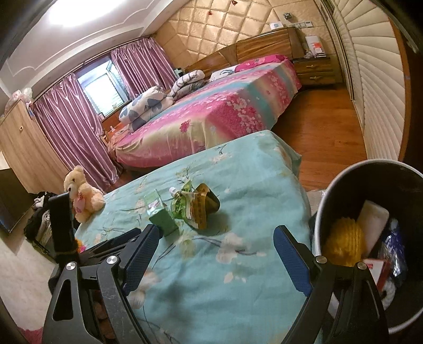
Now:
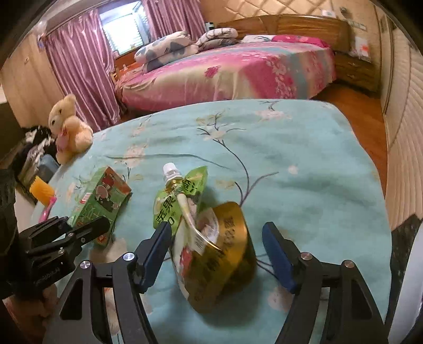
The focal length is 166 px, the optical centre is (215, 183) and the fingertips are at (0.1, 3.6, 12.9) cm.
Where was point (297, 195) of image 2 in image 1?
[229, 204]
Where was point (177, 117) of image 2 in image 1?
[164, 174]
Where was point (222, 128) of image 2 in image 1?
[190, 176]
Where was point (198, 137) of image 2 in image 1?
[178, 186]
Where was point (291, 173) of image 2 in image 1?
[225, 193]
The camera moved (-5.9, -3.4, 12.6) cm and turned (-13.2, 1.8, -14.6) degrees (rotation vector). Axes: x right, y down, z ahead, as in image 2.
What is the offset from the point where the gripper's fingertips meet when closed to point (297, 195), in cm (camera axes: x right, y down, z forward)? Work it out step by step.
In image 1: (229, 204)
Lens distortion: too large to triangulate
Depth ≈ 13.0 cm
Right of the camera ≈ 7.1 cm
Down from the camera ≈ 1.1 cm
Offset = (right, down, depth) - fingertips = (7.1, 1.1, 13.0) - (0.1, 3.6, 12.9) = (7.0, -2.5, 0.1) cm
If I closed now, would that point be between the fingertips? no
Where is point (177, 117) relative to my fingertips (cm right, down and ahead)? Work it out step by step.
In image 1: (164, 174)
Lens distortion: small
With the camera's turn undone = (164, 174) rotated by (13.2, -1.8, 14.6) degrees = (165, 120)
Shift in x = 165 - 177 = -12 px
Pixels from centre = 165 - 215 = -50 px
Depth = (focal length × move right - pixels from centre × move ahead) / shift = (166 × (-5.9) - (-50) × 12.6) / (-12) = (-979.4 - (-630)) / (-12) = -349.4 / (-12) = 29.1 cm
Right of the camera ≈ -7.3 cm
Down from the camera ≈ -12.5 cm
Offset = (right, down, depth) - fingertips = (-7.3, -12.5, 29.1) - (0.1, 3.6, 12.9) = (-7.4, -16.1, 16.2) cm
If I closed now, would that point be between the fingertips? no
